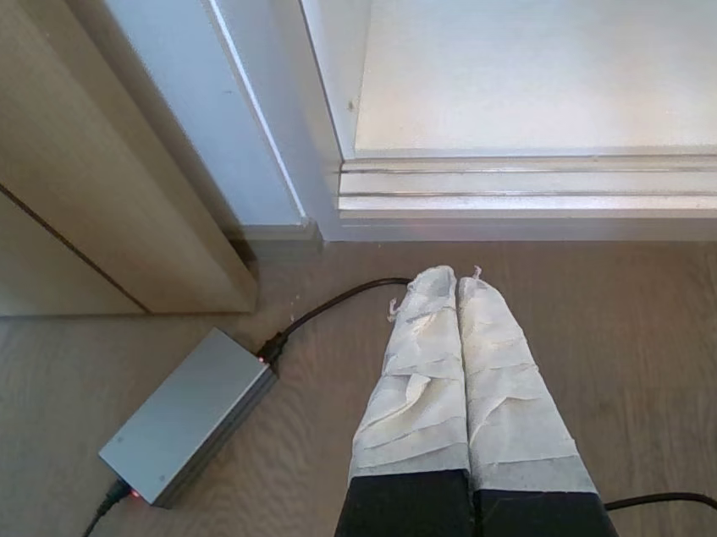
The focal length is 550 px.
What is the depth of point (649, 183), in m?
0.760
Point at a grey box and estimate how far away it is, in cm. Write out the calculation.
Pixel: (181, 425)
Endpoints: (128, 484), (248, 351)
Size in the image = sqrt((248 - 128)**2 + (484 - 351)**2) = 179 px
Physical size ~ 20.6 cm
Distance from the camera = focal length * physical size / size in the image = 550 * 20.6 / 179 = 63.3 cm
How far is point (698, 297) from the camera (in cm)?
76.0
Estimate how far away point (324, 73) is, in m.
0.685
